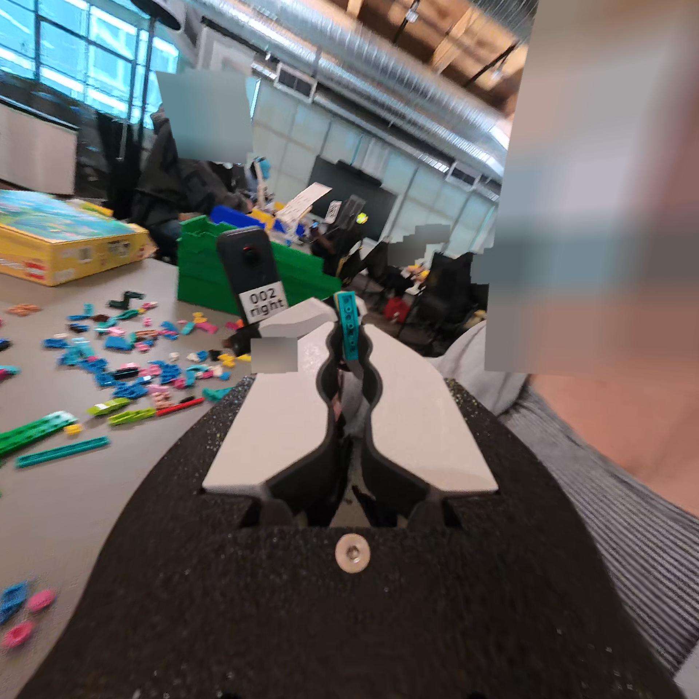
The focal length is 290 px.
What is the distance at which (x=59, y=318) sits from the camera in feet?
1.146

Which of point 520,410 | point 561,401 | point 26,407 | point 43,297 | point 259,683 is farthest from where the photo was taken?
point 43,297

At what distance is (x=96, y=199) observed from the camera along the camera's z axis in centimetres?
383.2

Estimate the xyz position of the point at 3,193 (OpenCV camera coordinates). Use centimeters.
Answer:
(-55.3, -24.9, 46.8)

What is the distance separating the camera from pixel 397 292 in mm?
4737

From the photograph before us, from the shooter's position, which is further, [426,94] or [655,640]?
[426,94]

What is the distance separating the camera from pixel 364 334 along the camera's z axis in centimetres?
11.7

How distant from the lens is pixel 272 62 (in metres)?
4.865

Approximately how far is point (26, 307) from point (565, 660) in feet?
1.662

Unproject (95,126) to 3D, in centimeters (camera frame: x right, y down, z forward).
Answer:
(-332.0, -292.5, 384.0)

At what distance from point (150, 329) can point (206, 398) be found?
0.163 metres

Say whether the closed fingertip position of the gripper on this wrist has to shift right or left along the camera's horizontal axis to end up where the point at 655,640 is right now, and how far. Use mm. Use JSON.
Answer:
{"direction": "right", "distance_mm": 167}

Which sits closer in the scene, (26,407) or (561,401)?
(26,407)

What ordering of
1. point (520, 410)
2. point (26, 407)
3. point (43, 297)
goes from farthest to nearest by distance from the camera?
point (43, 297), point (520, 410), point (26, 407)

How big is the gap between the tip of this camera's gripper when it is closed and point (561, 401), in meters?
0.256

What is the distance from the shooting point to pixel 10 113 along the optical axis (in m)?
2.852

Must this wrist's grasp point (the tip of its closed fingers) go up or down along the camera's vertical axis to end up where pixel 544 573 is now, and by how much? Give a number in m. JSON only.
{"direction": "down", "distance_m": 0.048}

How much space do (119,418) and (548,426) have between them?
0.391m

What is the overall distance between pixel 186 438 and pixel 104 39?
660.4cm

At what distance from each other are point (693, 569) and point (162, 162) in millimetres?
2292

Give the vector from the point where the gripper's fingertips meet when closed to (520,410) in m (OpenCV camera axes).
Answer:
(0.182, 0.075, 0.169)

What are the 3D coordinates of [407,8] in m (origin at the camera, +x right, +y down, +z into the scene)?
(0.643, -3.778, 3.247)

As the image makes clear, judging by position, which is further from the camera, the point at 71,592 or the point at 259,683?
the point at 71,592

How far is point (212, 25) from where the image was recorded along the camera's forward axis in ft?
15.398

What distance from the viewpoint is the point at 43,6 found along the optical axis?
3.684 metres

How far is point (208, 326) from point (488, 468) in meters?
0.469

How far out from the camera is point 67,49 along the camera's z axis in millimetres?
3872
